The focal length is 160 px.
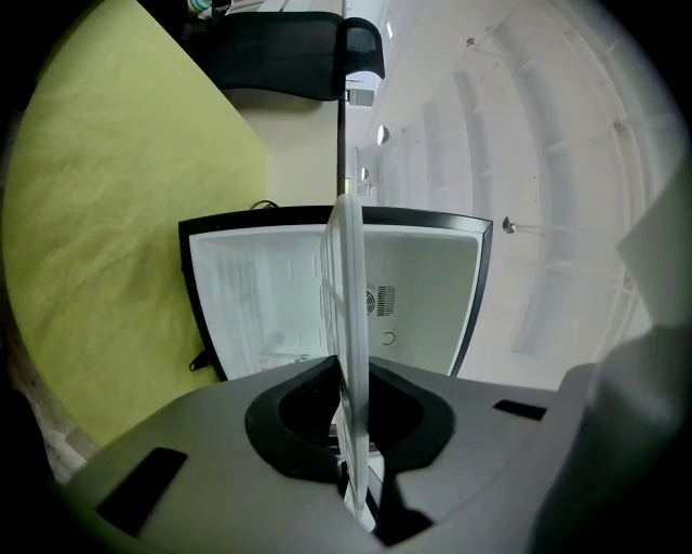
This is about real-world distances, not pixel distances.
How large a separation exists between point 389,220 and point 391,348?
0.425 meters

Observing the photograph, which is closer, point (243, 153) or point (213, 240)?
point (213, 240)

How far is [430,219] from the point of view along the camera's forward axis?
188 millimetres

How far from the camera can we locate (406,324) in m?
0.435

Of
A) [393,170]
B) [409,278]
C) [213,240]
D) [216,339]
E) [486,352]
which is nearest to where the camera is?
[213,240]

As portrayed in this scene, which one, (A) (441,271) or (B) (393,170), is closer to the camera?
(A) (441,271)

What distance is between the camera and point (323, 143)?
47.2 centimetres

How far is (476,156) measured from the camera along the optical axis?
1.987 metres

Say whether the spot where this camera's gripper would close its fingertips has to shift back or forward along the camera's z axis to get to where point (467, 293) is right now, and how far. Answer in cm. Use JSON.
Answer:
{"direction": "forward", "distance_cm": 11.8}

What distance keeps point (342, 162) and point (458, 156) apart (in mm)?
3253

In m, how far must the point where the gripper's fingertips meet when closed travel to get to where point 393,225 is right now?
0.145

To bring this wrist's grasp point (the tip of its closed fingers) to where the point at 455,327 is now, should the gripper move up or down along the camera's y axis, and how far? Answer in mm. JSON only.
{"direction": "down", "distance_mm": 39}

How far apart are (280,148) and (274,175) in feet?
0.333

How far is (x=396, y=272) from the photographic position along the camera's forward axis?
16.57 inches

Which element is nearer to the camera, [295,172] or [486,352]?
[295,172]

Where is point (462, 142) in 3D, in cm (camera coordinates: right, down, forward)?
(209.8, -242.2, 208.6)

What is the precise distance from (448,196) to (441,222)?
3.495 meters

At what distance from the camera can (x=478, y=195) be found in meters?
2.152

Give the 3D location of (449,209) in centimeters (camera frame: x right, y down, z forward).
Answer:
(200.6, -129.3, 275.5)

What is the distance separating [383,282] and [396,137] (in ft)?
13.398

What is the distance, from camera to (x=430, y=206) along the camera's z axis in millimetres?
3073

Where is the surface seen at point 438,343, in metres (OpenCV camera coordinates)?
(0.188, 0.140, 0.294)

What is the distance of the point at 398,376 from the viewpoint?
76 millimetres

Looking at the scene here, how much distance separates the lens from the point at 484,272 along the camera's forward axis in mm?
213

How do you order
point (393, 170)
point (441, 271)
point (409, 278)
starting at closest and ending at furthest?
point (441, 271)
point (409, 278)
point (393, 170)

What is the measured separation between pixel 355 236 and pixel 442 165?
12.751 ft

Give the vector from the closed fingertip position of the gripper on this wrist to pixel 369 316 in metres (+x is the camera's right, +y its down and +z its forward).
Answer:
(0.055, 0.061, 0.334)
